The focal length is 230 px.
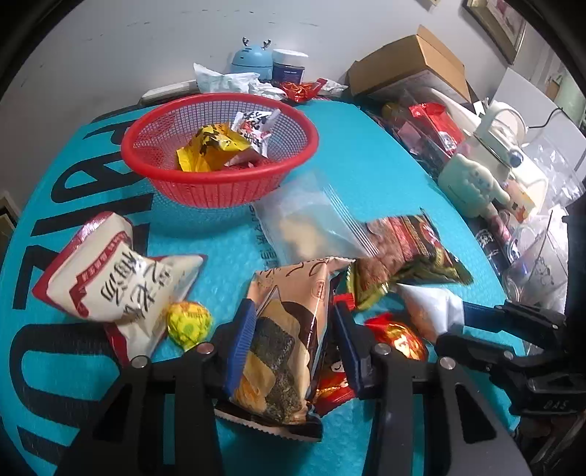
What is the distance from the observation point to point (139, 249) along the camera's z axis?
0.487 ft

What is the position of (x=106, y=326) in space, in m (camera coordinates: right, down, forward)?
(-0.103, 0.047, 0.085)

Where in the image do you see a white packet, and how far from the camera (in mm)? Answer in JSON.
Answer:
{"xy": [256, 128], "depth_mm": 219}

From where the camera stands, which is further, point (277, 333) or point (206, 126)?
point (206, 126)

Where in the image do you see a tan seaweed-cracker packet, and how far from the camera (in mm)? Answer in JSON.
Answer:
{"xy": [289, 341], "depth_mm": 94}

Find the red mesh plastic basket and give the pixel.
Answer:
[219,183]

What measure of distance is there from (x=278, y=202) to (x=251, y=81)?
0.990 feet

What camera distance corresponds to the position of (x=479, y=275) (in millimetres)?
200

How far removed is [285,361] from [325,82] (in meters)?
0.434

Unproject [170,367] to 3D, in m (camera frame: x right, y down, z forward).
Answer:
(-0.045, 0.046, 0.063)

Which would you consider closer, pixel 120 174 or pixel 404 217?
pixel 404 217

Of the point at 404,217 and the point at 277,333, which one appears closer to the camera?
the point at 277,333

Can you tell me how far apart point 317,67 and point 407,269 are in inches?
20.53

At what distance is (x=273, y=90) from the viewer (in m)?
0.334

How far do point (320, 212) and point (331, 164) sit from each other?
0.130 m

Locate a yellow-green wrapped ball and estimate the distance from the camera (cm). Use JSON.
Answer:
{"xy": [190, 323], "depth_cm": 10.6}

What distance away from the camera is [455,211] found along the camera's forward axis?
10.14 inches

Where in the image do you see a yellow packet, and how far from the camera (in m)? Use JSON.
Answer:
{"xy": [208, 146], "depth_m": 0.183}

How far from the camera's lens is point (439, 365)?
0.196ft

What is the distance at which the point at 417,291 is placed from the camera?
5.03 inches

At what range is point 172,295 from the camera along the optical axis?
0.347 ft

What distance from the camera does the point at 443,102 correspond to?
325 millimetres
